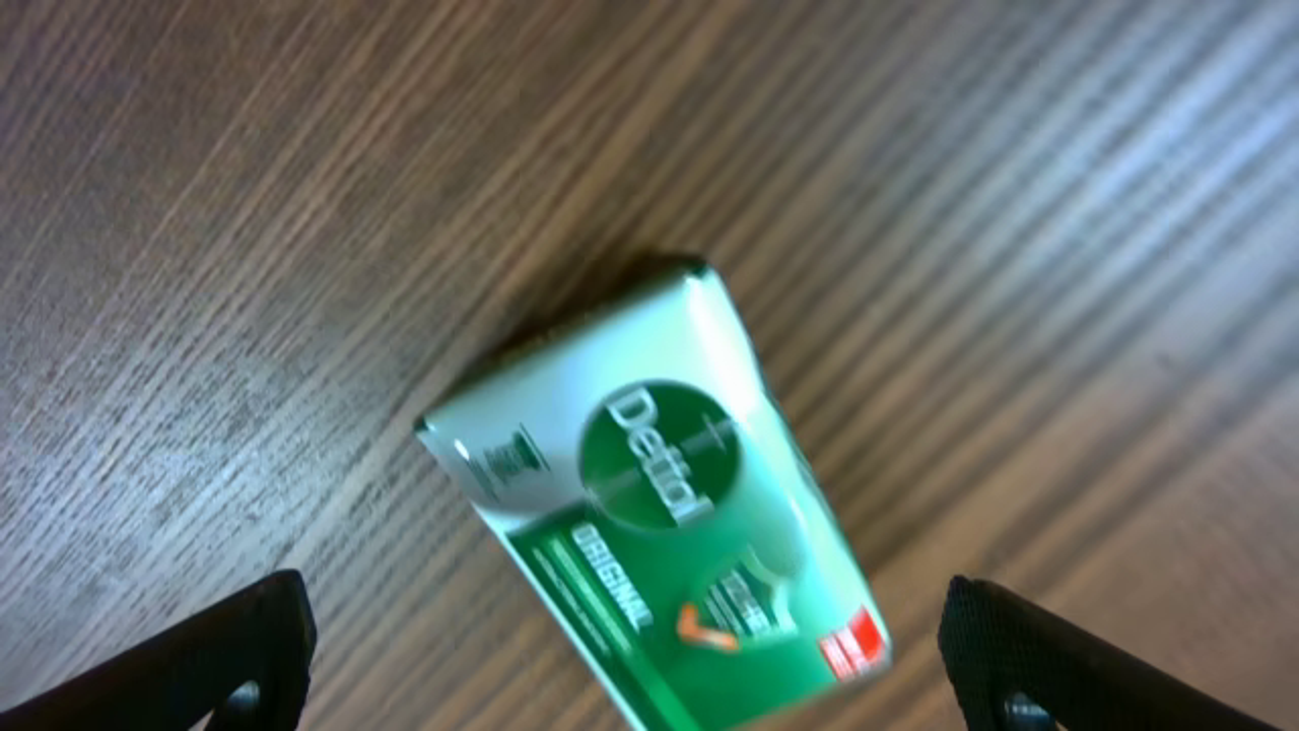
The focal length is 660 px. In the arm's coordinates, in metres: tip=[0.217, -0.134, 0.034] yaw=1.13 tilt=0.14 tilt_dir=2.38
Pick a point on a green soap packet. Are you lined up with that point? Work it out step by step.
Green soap packet: pixel (616, 447)
Spot straight below the gripper: (637, 525)
Error right in the image ~ -0.004 m
Error up in the image ~ 0.016 m
Image right, in the arm's axes = (cos(yaw), sin(yaw)) = (cos(1.13), sin(1.13)) = (0.427, 0.904)
Image up, in the arm's axes = (-sin(yaw), cos(yaw)) = (-0.904, 0.427)
Move = error right * image right + error up * image up = -0.004 * (0.427, 0.904) + 0.016 * (-0.904, 0.427) = (-0.016, 0.003) m
New position = tip + move = (0.217, -0.134) + (-0.016, 0.003) = (0.201, -0.131) m
Distance to move = sqrt((-0.016)**2 + 0.003**2) = 0.016 m
Lined up (within 0.02 m)? 0.016 < 0.02, so yes
